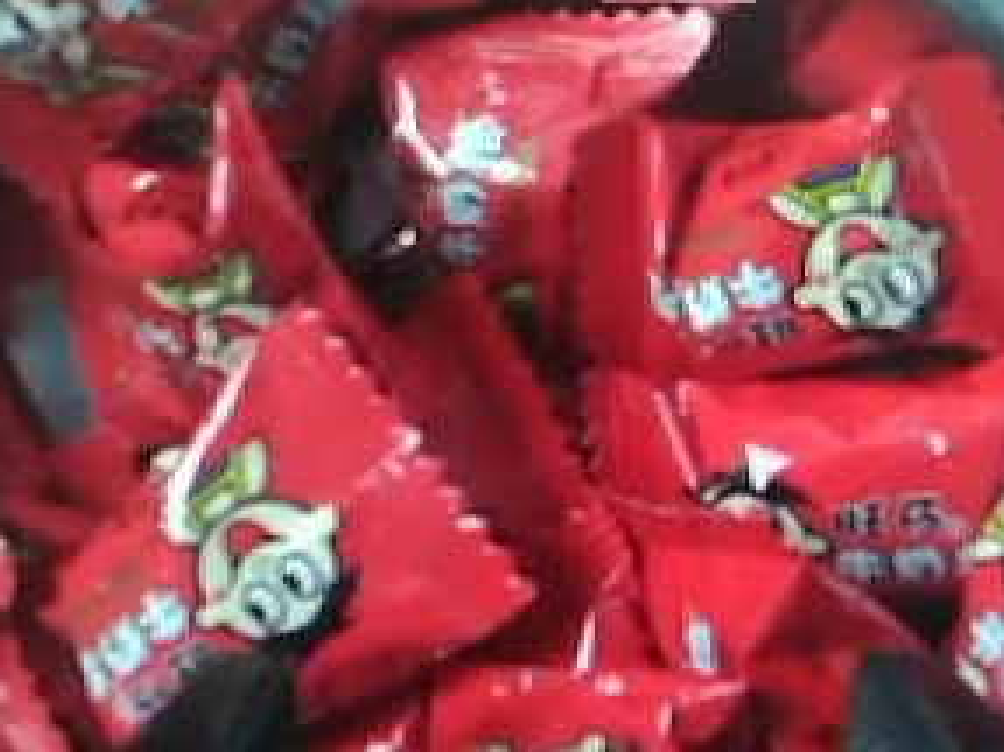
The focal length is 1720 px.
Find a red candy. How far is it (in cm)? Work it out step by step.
Position in the image: (862, 232)
Edges: (786, 122), (831, 363)
Size in the image = √((831 - 786)² + (363 - 122)²) = 245 px
Actual size ≈ 2.0 cm
Distance from the camera = focal length · actual size / size in the image = 1720 · 2.0 / 245 = 14.0 cm
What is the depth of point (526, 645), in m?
0.14
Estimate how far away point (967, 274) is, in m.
0.14
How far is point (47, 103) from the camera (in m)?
0.14
